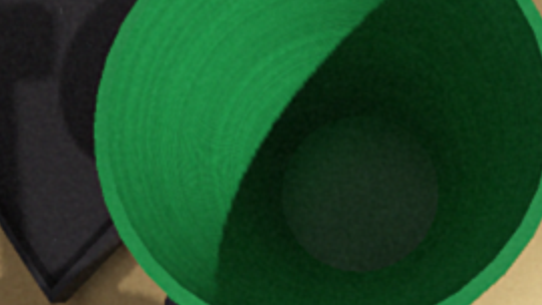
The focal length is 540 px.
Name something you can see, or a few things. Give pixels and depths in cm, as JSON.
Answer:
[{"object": "cup", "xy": [330, 125], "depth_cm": 20.3}, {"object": "tray", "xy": [45, 77], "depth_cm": 24.2}]

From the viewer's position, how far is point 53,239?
22.0cm

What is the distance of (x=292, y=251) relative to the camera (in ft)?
0.581

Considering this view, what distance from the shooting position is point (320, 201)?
0.197 metres

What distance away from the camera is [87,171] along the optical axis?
0.224 meters

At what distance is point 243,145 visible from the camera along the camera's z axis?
0.168m

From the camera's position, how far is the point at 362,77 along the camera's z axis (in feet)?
0.569
